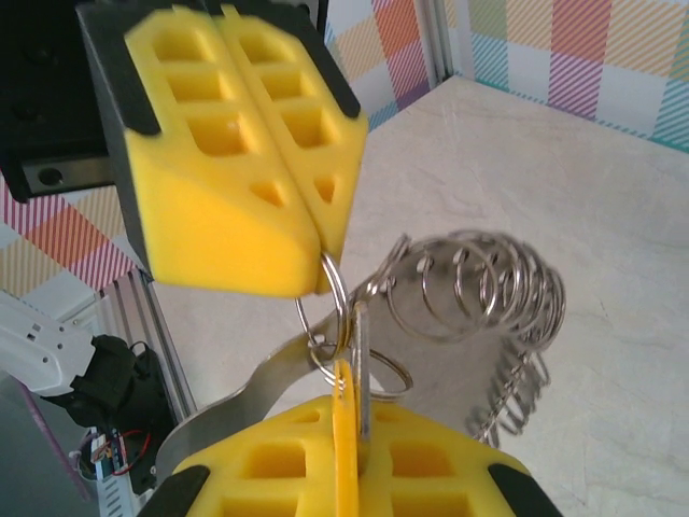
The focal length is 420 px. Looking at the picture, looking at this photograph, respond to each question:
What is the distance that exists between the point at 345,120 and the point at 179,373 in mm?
577

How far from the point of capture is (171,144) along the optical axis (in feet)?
0.241

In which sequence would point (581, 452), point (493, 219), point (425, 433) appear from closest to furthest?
1. point (425, 433)
2. point (581, 452)
3. point (493, 219)

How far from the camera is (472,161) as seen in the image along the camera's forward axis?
26.27 inches

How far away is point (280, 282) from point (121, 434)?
0.543 meters

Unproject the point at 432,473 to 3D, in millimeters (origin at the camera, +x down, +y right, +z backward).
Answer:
(36, 16, -72)

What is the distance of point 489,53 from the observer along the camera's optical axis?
2.499 feet

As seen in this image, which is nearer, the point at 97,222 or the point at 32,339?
the point at 32,339

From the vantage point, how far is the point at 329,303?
1.900 ft

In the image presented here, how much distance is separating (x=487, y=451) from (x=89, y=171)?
131mm

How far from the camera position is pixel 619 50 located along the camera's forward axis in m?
0.561

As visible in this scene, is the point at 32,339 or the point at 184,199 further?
the point at 32,339

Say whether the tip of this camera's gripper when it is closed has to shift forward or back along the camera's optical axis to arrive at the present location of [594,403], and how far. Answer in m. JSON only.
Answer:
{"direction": "forward", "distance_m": 0.308}

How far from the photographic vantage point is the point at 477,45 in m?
0.775

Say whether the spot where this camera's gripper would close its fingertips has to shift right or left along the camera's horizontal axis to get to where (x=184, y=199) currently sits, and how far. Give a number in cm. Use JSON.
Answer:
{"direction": "left", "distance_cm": 2.8}

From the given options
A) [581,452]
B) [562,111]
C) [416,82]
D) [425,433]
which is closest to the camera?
[425,433]

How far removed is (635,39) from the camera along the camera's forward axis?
0.536 meters

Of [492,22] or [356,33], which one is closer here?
[492,22]

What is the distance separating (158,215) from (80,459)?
0.627m

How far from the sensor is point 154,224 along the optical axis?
7.8 cm

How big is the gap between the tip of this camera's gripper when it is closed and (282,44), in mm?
87

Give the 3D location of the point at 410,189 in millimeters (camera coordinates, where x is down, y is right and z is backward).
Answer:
(-113, 113, -673)

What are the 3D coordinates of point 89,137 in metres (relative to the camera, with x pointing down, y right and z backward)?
(-0.034, -0.070, -0.118)

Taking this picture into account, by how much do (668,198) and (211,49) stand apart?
0.605m

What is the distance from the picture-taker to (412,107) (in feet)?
2.678

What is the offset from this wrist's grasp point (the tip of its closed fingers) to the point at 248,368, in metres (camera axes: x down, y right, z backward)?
(0.108, -0.122, -0.464)

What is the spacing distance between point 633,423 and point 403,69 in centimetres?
72.6
